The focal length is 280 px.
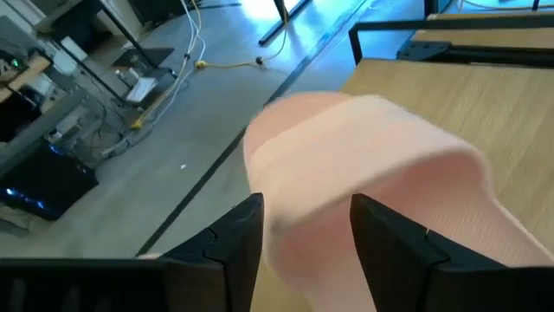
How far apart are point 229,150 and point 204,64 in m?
1.512

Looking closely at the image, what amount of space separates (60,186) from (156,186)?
94.2cm

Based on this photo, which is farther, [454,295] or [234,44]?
[234,44]

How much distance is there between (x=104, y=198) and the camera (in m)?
2.300

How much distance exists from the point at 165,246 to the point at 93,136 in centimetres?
179.1

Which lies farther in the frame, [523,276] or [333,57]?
[333,57]

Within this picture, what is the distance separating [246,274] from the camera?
7.8 cm

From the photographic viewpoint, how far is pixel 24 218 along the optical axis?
100.15 inches

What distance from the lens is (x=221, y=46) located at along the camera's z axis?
3233 millimetres

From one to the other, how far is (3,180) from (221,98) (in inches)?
69.46

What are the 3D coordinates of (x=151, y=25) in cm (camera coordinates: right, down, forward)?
(-216.1, -225.9, 471.4)

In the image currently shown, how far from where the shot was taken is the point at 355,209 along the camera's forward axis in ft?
0.318

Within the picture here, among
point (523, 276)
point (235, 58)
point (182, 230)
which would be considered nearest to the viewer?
point (523, 276)

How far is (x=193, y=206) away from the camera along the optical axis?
1822mm

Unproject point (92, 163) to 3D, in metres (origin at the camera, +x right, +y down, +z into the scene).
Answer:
(-1.790, 0.042, 2.659)

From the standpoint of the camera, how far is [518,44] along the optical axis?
35.5cm

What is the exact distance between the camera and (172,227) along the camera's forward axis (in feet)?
5.850

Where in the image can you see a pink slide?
(372, 174)
